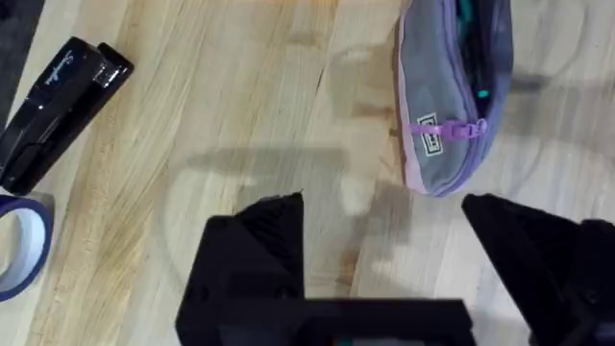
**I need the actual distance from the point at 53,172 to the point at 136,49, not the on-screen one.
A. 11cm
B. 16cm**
B

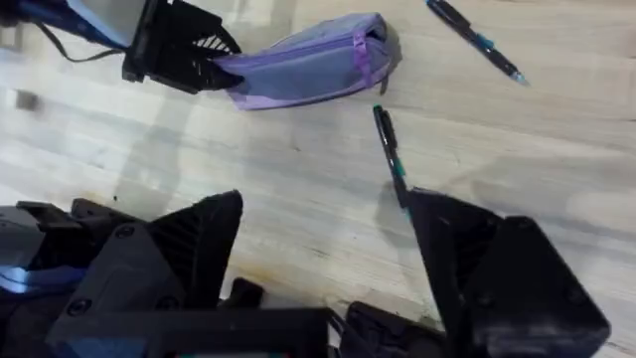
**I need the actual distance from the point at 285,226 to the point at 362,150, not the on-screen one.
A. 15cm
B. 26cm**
A

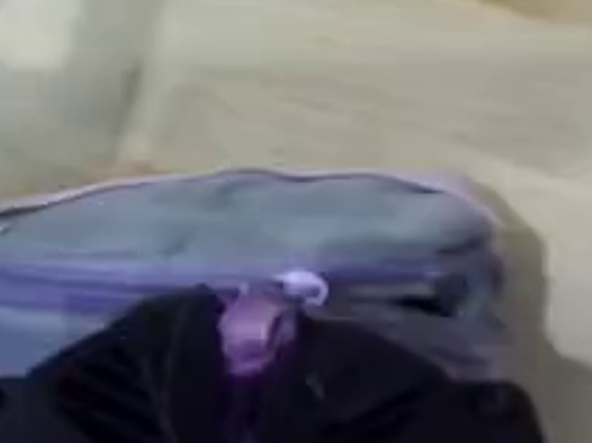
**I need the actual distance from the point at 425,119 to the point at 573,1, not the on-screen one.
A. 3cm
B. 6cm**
B

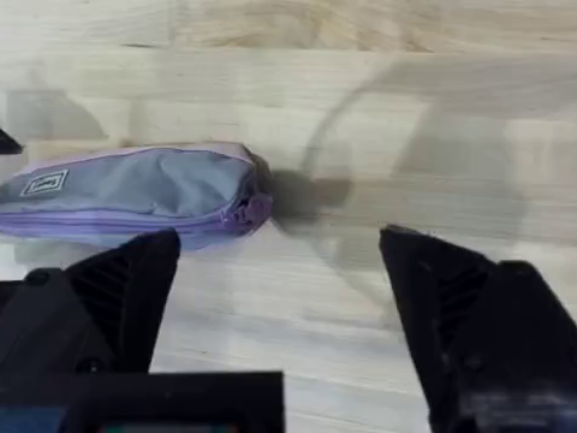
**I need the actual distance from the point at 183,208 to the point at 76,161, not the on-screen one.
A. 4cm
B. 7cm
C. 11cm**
C

